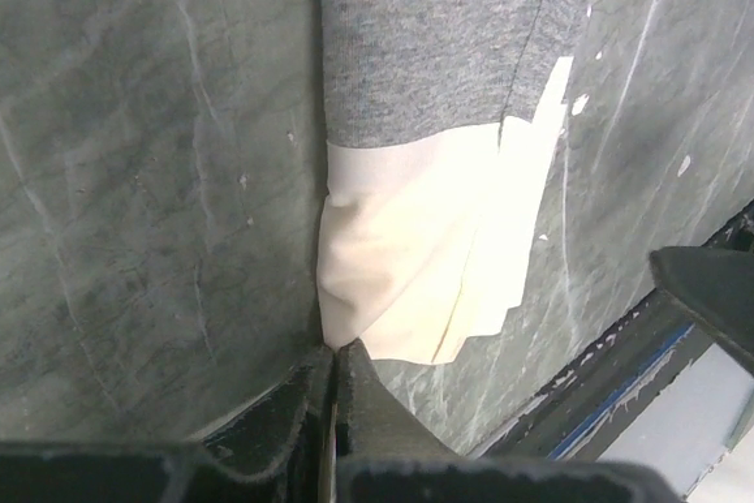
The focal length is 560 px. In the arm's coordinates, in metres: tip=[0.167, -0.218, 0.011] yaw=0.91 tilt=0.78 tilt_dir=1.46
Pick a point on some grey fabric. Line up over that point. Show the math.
Grey fabric: pixel (446, 34)
Where the gripper would land: (329, 338)
Gap right in the image ≈ 0.019 m
Gap up in the image ≈ 0.076 m
Image right, in the arm's axes = (cos(yaw), sin(yaw)) = (cos(0.91), sin(0.91)) = (0.614, 0.790)
Image up, in the arm's axes = (-sin(yaw), cos(yaw)) = (-0.790, 0.614)
Move = gap right × image right + gap up × image up = 0.019 × (0.614, 0.790) + 0.076 × (-0.790, 0.614) = (-0.048, 0.062) m
New position = tip + move = (0.167, -0.218) + (-0.048, 0.062) = (0.119, -0.156) m
Distance to move = √((-0.048)² + 0.062²) = 0.078 m
Lined up before moving (within 0.02 m)? 0.078 ≥ 0.02, so no
